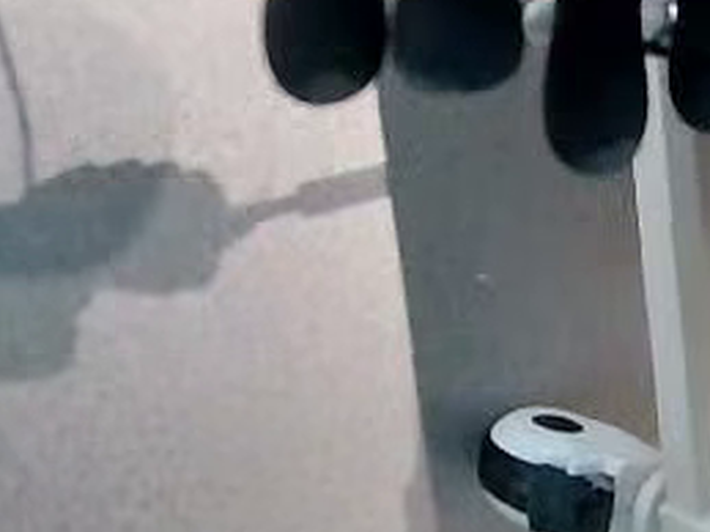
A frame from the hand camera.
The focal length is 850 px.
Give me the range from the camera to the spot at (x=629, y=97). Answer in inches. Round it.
Roughly 5 inches from the viewpoint.
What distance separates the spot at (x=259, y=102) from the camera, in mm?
That's 562 millimeters.
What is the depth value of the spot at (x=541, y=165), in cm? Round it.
It's 65 centimeters away.
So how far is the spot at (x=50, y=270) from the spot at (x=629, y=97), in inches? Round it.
approx 18 inches
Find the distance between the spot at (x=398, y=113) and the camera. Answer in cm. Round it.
The camera is 60 centimeters from the spot at (x=398, y=113).
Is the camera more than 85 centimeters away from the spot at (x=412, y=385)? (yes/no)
No.
